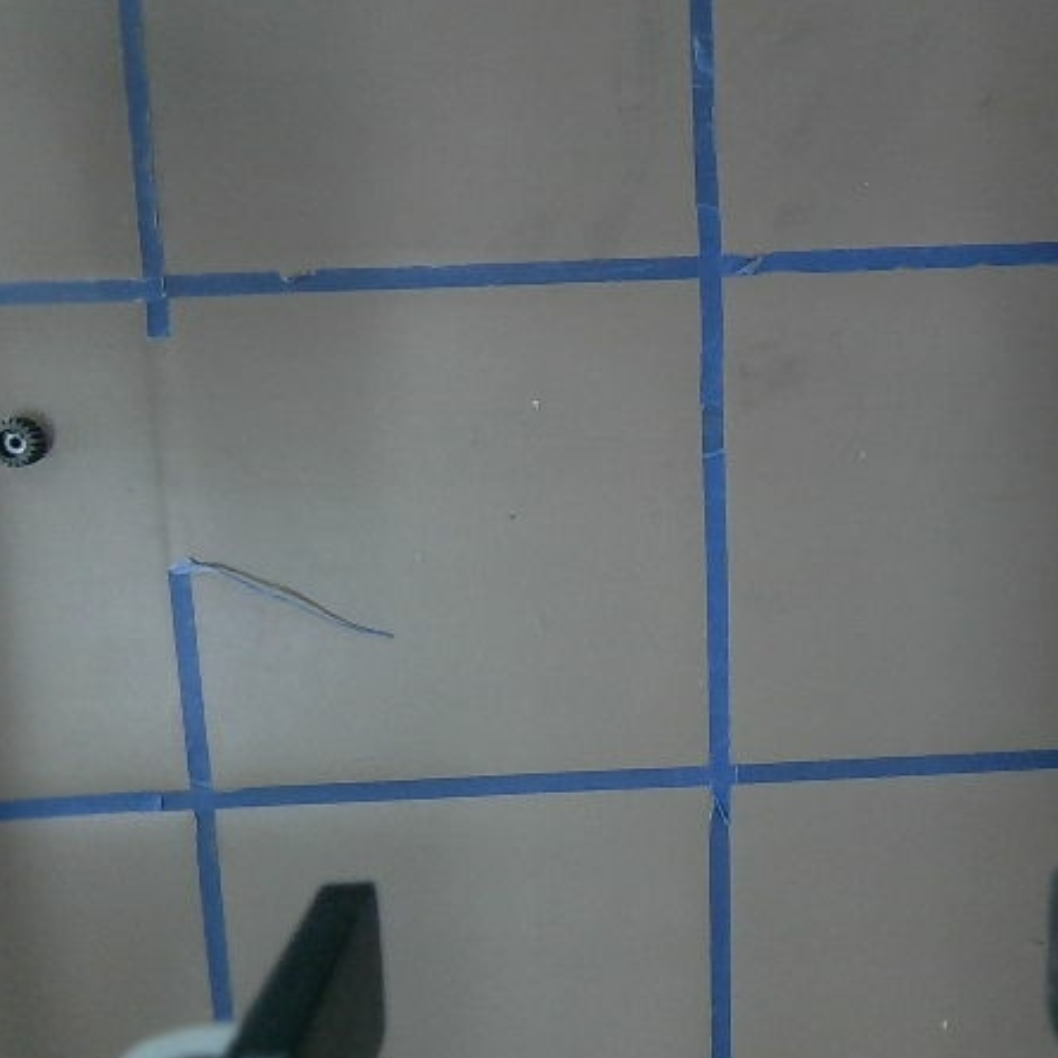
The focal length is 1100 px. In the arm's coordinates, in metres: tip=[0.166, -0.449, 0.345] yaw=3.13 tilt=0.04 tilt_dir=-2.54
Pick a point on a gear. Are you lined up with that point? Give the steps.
Gear: at (17, 440)
Going straight down, the gripper lands at: (629, 564)
Gap right in the image: about -0.272 m
Gap up in the image: about 0.065 m
Image right, in the arm's axes = (cos(yaw), sin(yaw)) = (cos(3.13), sin(3.13)) = (-1.000, 0.012)
Image up, in the arm's axes = (-sin(yaw), cos(yaw)) = (-0.012, -1.000)
Move = gap right * image right + gap up * image up = -0.272 * (-1.000, 0.012) + 0.065 * (-0.012, -1.000) = (0.271, -0.068) m
Target = tip + move = (0.166, -0.449) + (0.271, -0.068) = (0.437, -0.517) m
Length of the move = sqrt(0.271^2 + (-0.068)^2) = 0.279 m
Lined up (within 0.02 m)? 0.279 >= 0.02, so no
